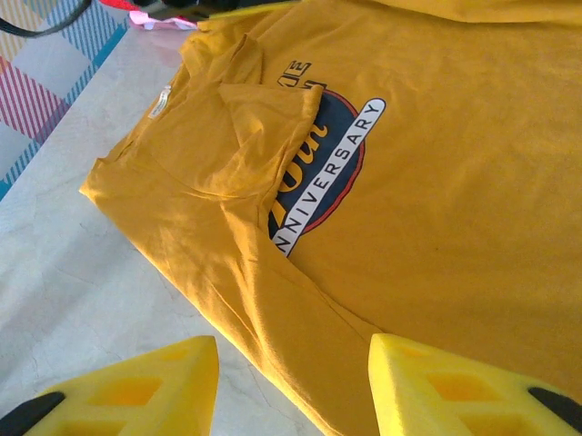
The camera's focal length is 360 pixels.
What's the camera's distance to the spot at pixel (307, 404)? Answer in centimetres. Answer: 19.9 centimetres
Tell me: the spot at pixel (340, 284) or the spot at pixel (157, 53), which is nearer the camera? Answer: The spot at pixel (340, 284)
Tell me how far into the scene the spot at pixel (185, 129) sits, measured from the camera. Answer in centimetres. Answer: 38.1 centimetres
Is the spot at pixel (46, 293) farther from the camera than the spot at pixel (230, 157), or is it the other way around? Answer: The spot at pixel (46, 293)
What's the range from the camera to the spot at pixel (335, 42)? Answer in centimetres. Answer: 33.7 centimetres
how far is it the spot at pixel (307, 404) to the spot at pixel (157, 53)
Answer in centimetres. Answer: 49.5 centimetres
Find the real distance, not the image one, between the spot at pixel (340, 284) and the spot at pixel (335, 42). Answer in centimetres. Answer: 23.5 centimetres
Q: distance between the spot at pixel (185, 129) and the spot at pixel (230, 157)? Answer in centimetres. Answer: 8.6 centimetres
